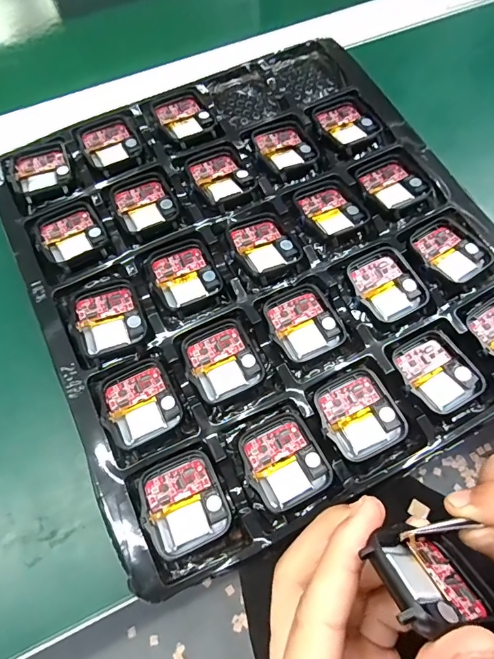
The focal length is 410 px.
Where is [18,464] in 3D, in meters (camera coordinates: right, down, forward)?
(-0.126, 0.075, 0.229)

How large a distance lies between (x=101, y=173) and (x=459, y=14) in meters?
0.34

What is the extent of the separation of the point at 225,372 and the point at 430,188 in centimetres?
17.0

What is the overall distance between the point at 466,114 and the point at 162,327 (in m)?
0.29

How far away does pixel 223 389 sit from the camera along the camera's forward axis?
0.22 meters

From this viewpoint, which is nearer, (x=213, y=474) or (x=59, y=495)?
(x=213, y=474)

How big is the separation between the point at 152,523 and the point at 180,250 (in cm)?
15.0

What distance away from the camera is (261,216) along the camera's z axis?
10.14 inches

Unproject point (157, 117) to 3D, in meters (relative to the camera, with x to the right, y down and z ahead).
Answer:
(-0.062, -0.146, 0.285)

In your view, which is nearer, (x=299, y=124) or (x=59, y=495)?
(x=59, y=495)

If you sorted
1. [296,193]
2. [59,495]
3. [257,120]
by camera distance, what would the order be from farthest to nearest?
[257,120] → [296,193] → [59,495]

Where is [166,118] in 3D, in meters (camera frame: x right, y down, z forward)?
(-0.056, -0.145, 0.285)

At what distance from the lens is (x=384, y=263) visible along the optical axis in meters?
0.24

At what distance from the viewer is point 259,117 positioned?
0.951 ft

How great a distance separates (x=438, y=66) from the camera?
0.34 m

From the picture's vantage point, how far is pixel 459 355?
22.6cm

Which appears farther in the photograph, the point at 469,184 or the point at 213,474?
the point at 469,184

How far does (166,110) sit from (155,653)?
907mm

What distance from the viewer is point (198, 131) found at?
28.2cm

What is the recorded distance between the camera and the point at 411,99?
1.105 ft

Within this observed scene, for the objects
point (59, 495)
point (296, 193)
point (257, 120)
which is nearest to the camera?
point (59, 495)

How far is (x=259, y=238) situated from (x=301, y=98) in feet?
0.41

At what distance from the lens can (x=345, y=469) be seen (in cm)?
20.4
